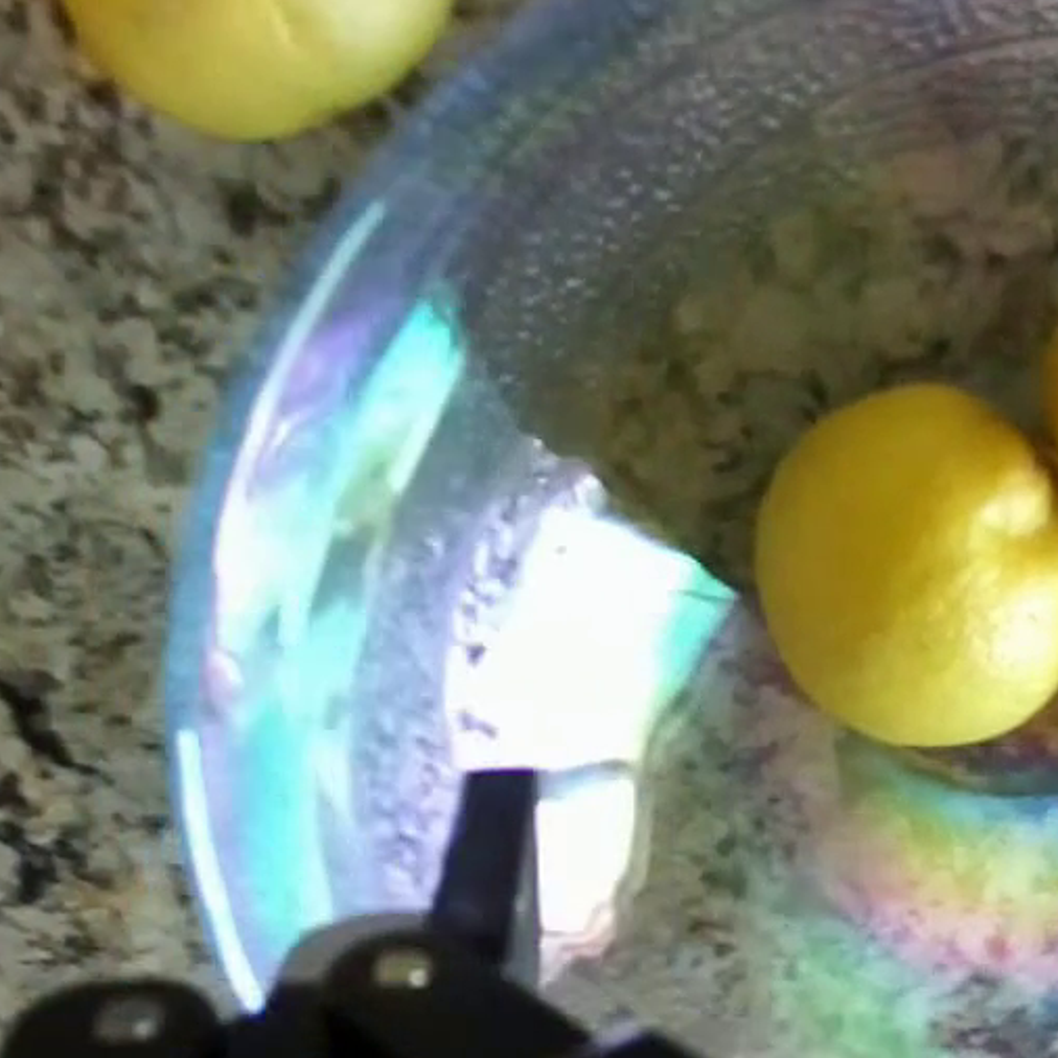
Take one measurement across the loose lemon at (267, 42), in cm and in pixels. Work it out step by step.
True size ≈ 5.7 cm
Opposite edges: (78, 42), (435, 42)
Size in the image = 435 - 78 = 357 px
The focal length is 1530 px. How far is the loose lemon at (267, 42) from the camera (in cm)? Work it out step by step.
Distance = focal length * true size / size in the image = 1530 * 5.7 / 357 = 24.4 cm
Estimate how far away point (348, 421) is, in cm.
22.7
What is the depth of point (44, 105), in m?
0.294
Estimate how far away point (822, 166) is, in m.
0.261
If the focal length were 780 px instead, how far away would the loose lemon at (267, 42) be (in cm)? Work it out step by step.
Distance = focal length * true size / size in the image = 780 * 5.7 / 357 = 12.5 cm
